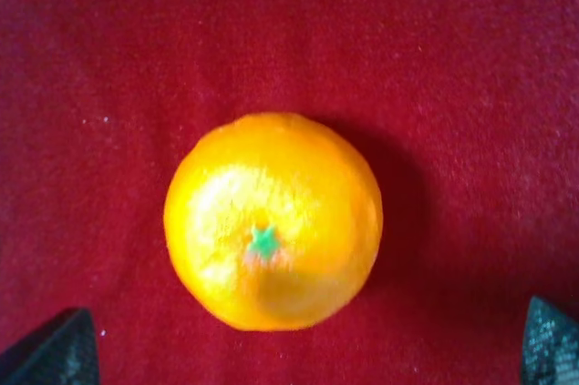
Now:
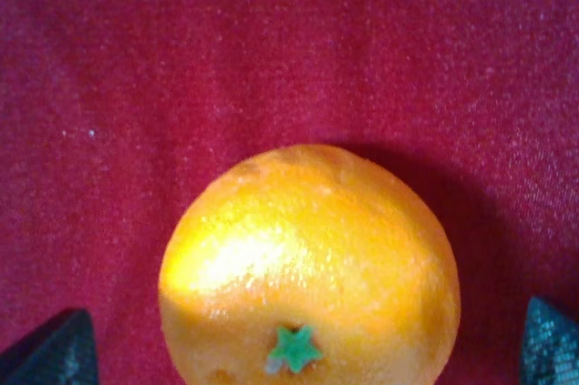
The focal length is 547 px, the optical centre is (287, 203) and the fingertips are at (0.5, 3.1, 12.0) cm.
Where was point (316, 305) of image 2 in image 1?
[276, 207]
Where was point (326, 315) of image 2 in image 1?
[284, 214]
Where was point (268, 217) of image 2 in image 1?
[241, 149]
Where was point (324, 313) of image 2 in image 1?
[282, 213]
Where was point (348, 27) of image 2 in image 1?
[294, 30]
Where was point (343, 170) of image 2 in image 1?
[293, 119]
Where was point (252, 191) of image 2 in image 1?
[229, 134]
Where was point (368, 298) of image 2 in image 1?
[312, 199]
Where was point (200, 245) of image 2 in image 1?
[194, 175]
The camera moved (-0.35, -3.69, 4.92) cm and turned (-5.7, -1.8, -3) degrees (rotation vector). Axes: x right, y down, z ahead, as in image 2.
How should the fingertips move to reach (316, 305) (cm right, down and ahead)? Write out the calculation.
In image 1: (276, 207)
Lens distortion: small
With the camera's turn undone = (276, 207) rotated by (5.7, 1.8, 3) degrees = (294, 152)
Parallax in y = 152 − 305 = -153 px
Pixels from centre = 152 − 203 = -51 px
Depth = (focal length × move down − pixels from centre × move ahead) / parallax = (547 × (-3.69) − (-51) × 4.92) / (-153) = (-2018.43 − (-250.92)) / (-153) = -1767.51 / (-153) = 11.6 cm
Right of the camera = (x − centre x) × depth / focal length = (316 − 287) × 11.6 / 547 = 0.6 cm
Down from the camera = (y − centre y) × depth / focal length = (305 − 203) × 11.6 / 547 = 2.2 cm
From the fingertips = (right, down, depth) − fingertips = (0.6, 2.2, 11.6) − (0.5, 3.1, 12.0) = (0.1, -0.9, -0.4) cm
Between the fingers? yes
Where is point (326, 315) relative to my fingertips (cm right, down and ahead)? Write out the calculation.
In image 1: (284, 214)
Lens distortion: small
With the camera's turn undone = (284, 214) rotated by (5.7, 1.8, 3) degrees = (302, 160)
Parallax in y = 160 − 315 = -155 px
Pixels from centre = 160 − 203 = -43 px
Depth = (focal length × move down − pixels from centre × move ahead) / parallax = (547 × (-3.69) − (-43) × 4.92) / (-155) = (-2018.43 − (-211.56)) / (-155) = -1806.87 / (-155) = 11.7 cm
Right of the camera = (x − centre x) × depth / focal length = (326 − 287) × 11.7 / 547 = 0.8 cm
Down from the camera = (y − centre y) × depth / focal length = (315 − 203) × 11.7 / 547 = 2.4 cm
From the fingertips = (right, down, depth) − fingertips = (0.8, 2.4, 11.7) − (0.5, 3.1, 12.0) = (0.3, -0.7, -0.3) cm
Between the fingers? yes
